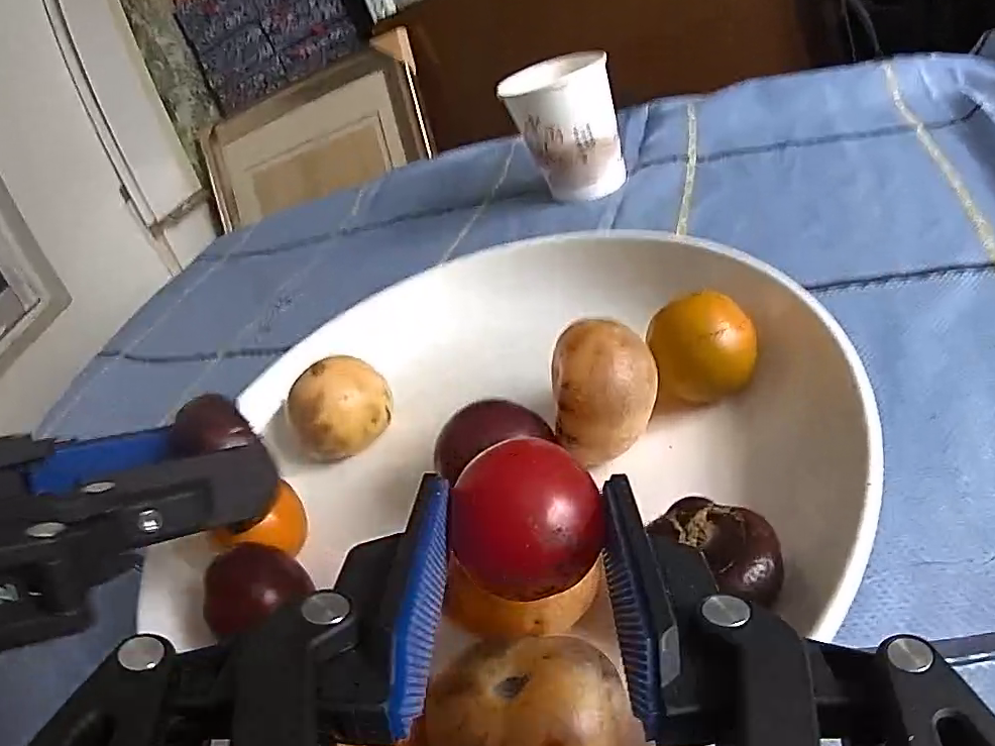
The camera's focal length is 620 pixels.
The estimated width of the paper cup is 6.1 centimeters.
The range from the camera to the white plate is 17.1 centimeters.
The distance from the camera to the paper cup is 36.1 centimeters.
The paper cup near (559, 101) lies at a distance from the white plate near (794, 451) of about 26.7 centimeters.
